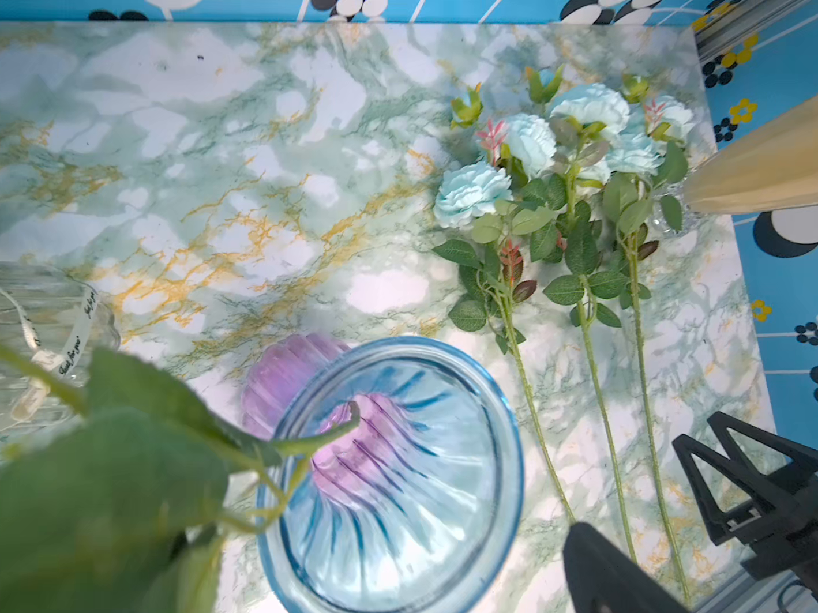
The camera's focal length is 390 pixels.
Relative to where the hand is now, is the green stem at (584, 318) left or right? Right.
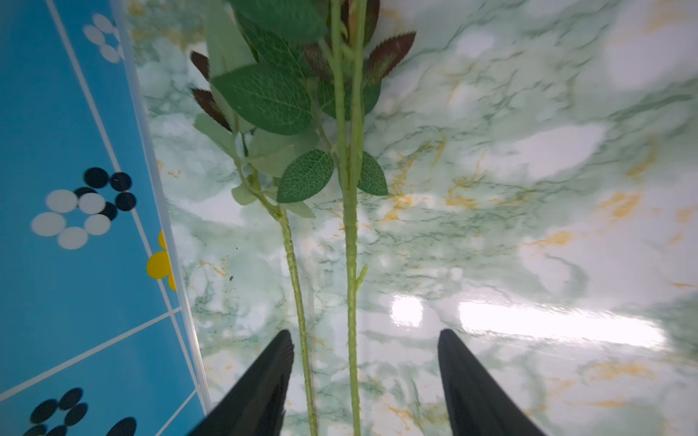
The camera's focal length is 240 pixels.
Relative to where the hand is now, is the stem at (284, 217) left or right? Left.
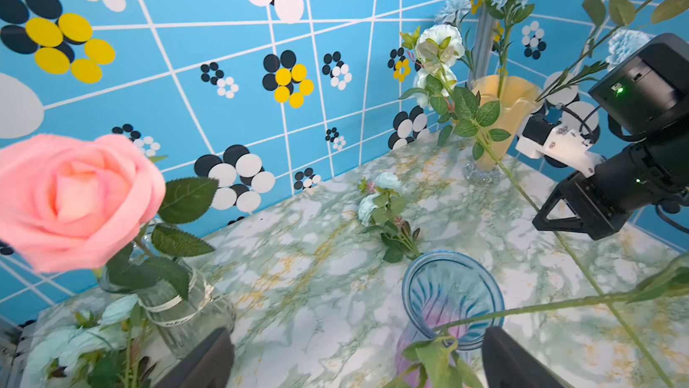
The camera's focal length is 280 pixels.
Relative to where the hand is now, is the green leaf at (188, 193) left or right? Left.
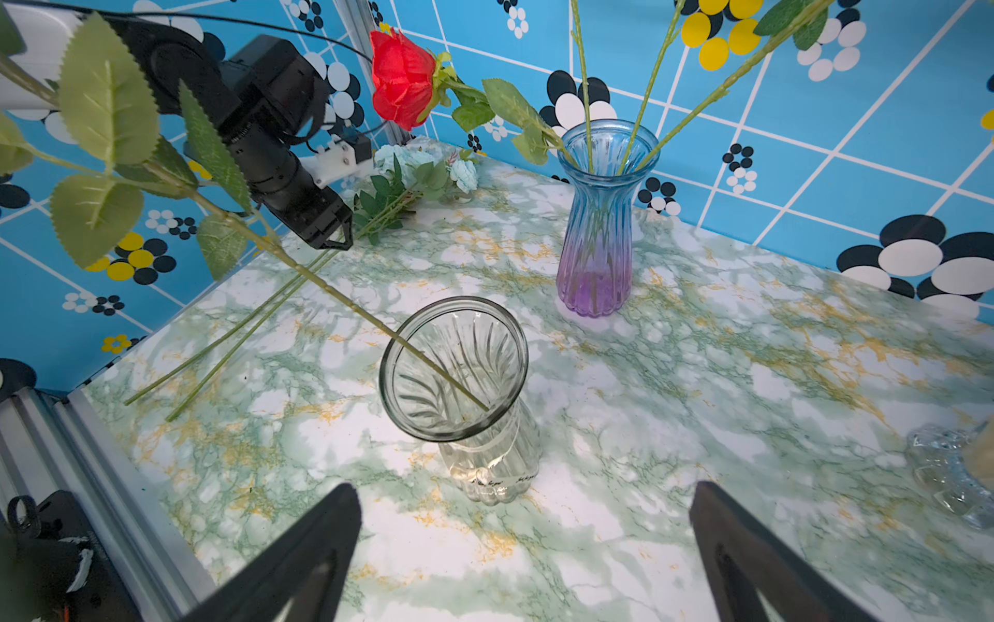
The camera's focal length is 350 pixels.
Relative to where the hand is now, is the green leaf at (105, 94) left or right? Left.
